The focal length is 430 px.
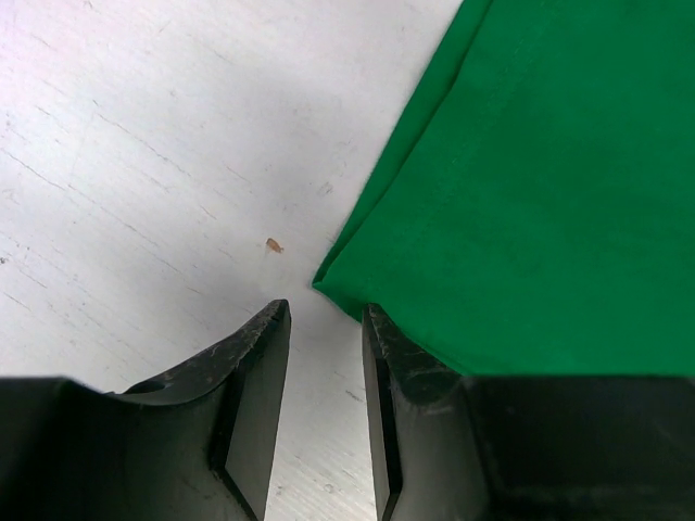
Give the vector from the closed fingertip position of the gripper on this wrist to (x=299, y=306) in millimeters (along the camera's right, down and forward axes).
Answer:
(-10, 0, 17)

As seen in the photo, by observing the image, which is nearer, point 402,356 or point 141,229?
point 402,356

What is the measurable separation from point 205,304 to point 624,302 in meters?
0.157

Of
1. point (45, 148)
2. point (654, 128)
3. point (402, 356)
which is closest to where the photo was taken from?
point (402, 356)

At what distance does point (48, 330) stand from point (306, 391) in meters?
0.114

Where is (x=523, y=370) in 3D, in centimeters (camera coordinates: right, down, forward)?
(7.0, 4.0, 16.0)

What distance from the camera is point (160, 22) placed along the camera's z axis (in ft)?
0.501

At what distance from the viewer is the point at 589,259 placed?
0.150m

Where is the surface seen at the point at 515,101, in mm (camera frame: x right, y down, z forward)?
(60, -55, 143)

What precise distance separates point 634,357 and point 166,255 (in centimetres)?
18.1

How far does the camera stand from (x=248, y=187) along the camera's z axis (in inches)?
6.29

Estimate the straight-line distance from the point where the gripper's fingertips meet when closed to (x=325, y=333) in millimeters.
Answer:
20

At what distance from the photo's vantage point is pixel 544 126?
0.472 feet

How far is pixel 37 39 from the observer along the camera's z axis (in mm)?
159

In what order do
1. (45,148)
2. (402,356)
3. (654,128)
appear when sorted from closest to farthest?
(402,356) < (654,128) < (45,148)

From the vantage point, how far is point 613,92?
0.140m

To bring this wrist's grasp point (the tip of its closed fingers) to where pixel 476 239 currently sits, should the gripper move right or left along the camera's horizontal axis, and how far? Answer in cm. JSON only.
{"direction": "right", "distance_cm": 5.4}

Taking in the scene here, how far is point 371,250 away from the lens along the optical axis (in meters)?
0.158

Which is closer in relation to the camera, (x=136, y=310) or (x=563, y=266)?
(x=563, y=266)

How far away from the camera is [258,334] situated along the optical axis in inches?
4.26

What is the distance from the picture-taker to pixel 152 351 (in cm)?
17.7

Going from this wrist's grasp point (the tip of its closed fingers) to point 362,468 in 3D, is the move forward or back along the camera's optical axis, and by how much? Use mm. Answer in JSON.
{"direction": "forward", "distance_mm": 27}

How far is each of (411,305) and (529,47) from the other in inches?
3.81

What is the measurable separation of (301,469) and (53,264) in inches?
5.29

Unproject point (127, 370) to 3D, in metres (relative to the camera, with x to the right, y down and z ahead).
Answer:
(-0.090, 0.045, 0.180)

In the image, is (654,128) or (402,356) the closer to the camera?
(402,356)

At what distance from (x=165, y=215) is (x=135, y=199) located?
0.014m
